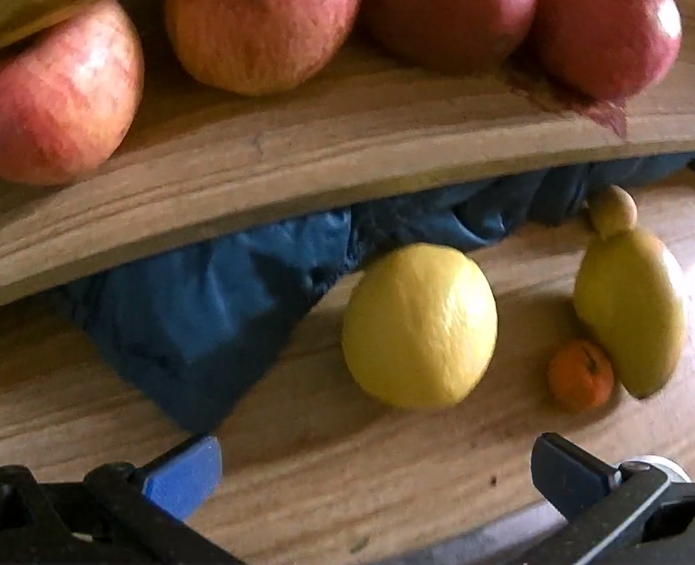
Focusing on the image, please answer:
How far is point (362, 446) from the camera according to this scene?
0.593ft

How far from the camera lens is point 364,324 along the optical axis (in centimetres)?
15.8

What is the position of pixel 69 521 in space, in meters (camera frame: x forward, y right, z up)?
(0.078, -0.057, -0.047)

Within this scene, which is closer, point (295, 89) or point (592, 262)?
point (295, 89)

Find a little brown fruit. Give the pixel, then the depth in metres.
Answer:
(611,211), 0.219 metres

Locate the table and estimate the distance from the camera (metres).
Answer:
(43, 423), 0.172 metres

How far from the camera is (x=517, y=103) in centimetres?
17.6

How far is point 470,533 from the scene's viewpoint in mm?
155

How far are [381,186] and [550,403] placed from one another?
0.389 feet

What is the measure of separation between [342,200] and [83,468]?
14.7cm

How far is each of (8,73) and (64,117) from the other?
23 millimetres

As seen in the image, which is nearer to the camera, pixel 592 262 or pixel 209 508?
pixel 209 508

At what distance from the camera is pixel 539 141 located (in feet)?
0.555

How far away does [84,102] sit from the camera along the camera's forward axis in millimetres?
114

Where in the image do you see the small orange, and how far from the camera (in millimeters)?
(581,375), 178 millimeters

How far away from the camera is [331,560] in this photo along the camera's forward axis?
161mm

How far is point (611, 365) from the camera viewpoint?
18.6 centimetres

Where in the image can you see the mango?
(631, 311)

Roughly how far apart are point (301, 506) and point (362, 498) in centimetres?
2.4

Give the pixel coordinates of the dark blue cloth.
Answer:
(214, 311)

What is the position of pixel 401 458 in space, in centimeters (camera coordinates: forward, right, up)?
(18.0, 2.1, -6.8)

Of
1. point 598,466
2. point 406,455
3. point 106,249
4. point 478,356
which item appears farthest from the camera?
point 406,455

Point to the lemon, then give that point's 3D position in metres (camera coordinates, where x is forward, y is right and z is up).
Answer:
[420,326], at (0.152, 0.023, -0.014)
